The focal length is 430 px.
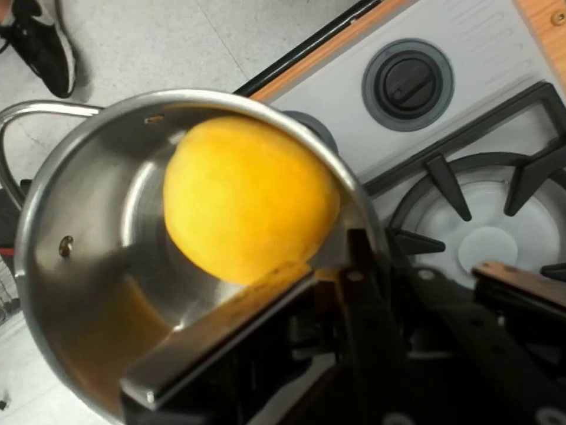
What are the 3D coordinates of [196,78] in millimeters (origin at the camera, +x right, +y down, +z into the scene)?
(-167, -260, 845)

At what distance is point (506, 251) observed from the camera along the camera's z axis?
236 millimetres

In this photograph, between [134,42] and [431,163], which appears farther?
[134,42]

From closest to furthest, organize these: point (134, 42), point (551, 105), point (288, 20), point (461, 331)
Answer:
1. point (461, 331)
2. point (551, 105)
3. point (288, 20)
4. point (134, 42)

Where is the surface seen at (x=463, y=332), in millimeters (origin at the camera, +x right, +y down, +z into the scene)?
(38, 25, 90)

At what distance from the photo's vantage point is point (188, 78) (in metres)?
0.85

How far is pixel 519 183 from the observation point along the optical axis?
217mm

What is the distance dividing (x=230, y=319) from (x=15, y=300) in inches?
39.84

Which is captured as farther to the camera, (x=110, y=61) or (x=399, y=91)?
(x=110, y=61)

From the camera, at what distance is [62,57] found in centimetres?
84.3

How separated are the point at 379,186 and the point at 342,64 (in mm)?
72

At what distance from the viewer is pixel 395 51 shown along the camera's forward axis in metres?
0.23

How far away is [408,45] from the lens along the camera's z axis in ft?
0.76

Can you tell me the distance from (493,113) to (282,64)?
0.517 ft

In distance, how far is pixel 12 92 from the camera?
930 millimetres

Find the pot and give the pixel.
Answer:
(79,195)

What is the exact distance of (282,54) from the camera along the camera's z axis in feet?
2.62

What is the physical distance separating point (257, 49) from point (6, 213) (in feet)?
1.83
